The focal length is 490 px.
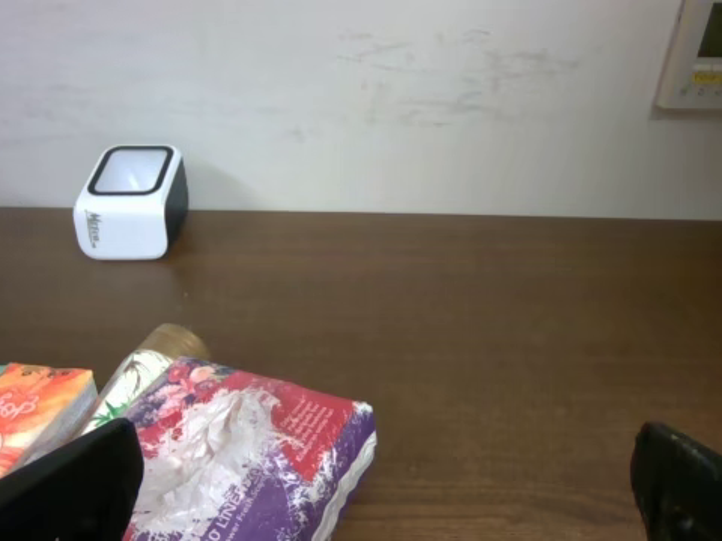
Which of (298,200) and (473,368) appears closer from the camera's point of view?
(473,368)

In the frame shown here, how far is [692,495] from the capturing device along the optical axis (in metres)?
0.075

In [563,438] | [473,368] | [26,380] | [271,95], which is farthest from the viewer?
[271,95]

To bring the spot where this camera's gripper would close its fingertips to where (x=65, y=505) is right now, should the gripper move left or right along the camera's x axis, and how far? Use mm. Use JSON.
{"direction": "left", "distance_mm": 49}

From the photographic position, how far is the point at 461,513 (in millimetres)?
267

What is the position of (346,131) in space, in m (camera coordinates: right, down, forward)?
(-0.017, -0.166, 0.584)

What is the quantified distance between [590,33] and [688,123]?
0.568ft

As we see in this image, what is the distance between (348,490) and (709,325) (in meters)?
0.368

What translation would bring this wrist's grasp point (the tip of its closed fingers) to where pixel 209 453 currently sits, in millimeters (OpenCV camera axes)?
(-74, 50, 133)

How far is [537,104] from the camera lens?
0.565 m

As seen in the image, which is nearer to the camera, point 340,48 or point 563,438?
point 563,438

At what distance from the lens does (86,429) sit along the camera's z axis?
0.857ft

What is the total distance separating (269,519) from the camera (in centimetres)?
20.3

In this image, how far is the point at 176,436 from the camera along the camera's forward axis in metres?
0.246

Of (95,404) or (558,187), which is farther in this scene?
(558,187)

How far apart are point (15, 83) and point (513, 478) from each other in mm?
652

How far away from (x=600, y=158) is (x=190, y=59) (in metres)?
0.501

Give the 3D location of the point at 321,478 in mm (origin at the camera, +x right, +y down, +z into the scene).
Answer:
(-18, 96, 225)

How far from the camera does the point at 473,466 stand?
29.4 cm

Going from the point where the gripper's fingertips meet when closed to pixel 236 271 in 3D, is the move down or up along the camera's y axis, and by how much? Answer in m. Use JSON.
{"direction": "up", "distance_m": 0.034}

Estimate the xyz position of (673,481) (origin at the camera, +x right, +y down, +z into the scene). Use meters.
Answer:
(0.053, 0.036, 0.080)

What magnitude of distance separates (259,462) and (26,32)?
1.855ft

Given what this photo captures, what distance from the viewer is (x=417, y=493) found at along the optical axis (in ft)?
0.912

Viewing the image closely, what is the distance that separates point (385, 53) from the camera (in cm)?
54.1

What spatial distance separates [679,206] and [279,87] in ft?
1.752

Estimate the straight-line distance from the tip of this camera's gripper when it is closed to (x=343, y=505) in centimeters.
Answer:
17.3

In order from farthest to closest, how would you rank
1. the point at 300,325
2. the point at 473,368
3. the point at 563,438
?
the point at 300,325, the point at 473,368, the point at 563,438
